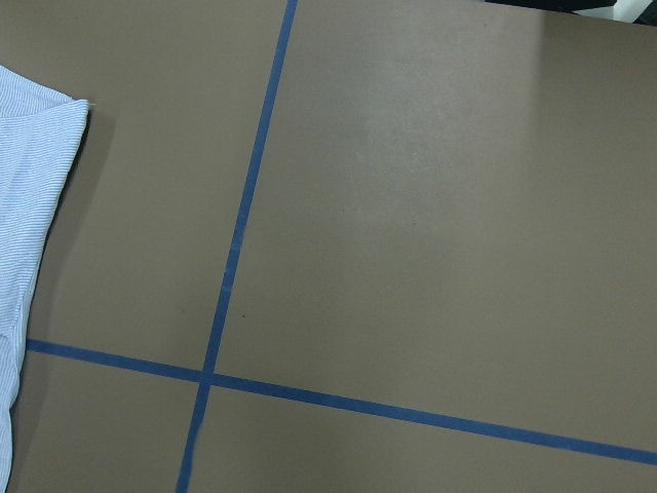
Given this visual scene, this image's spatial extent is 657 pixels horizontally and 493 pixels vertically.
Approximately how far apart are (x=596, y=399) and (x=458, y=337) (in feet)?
0.408

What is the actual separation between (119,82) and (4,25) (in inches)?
5.65

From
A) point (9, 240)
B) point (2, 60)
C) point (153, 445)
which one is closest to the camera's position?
point (153, 445)

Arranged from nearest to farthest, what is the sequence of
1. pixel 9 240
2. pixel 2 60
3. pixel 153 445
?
pixel 153 445, pixel 9 240, pixel 2 60

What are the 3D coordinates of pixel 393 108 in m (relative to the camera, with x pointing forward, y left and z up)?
(0.453, -0.061, 0.130)

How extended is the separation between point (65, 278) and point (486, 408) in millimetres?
388

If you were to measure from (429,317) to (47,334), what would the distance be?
1.109 ft

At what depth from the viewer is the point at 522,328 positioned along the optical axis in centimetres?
41.1

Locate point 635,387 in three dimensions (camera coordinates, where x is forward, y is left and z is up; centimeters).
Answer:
(39.9, -25.8, -12.0)

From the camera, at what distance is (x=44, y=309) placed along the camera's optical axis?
42.6cm

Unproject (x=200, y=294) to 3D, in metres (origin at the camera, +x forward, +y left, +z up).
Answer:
(0.424, 0.115, -0.044)

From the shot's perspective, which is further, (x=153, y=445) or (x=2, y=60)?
(x=2, y=60)

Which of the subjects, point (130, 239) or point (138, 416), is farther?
point (130, 239)

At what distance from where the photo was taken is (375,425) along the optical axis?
398 millimetres

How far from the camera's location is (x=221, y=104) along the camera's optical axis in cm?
45.9

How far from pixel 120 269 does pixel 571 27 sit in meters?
0.489

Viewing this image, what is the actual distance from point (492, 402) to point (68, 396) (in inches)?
14.28

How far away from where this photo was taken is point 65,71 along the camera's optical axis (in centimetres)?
47.1

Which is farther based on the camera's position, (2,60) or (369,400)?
(2,60)

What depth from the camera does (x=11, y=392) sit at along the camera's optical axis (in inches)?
15.92

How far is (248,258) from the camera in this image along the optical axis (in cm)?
42.9

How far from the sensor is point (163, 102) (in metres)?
0.461

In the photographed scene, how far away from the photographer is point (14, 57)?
476mm
